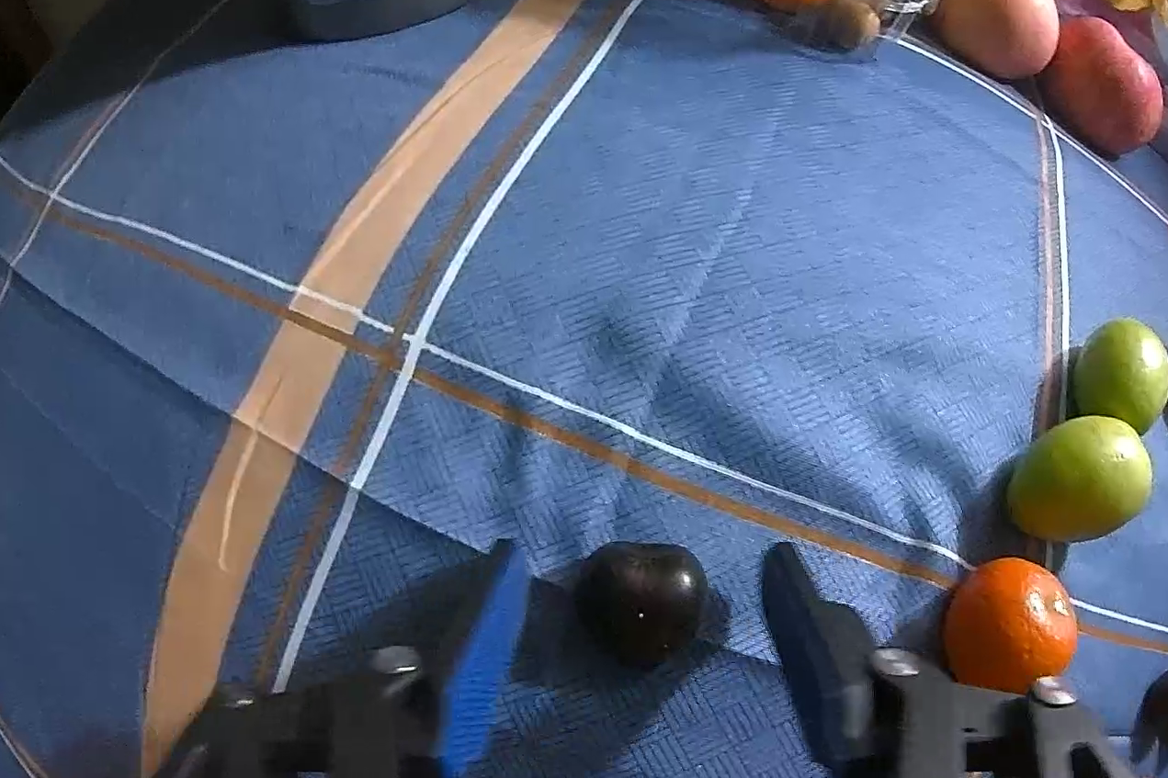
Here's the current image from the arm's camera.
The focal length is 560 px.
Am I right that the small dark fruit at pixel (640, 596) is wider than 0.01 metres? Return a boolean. true
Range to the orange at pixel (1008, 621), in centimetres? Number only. 10.5
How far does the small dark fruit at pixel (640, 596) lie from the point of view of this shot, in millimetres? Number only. 108
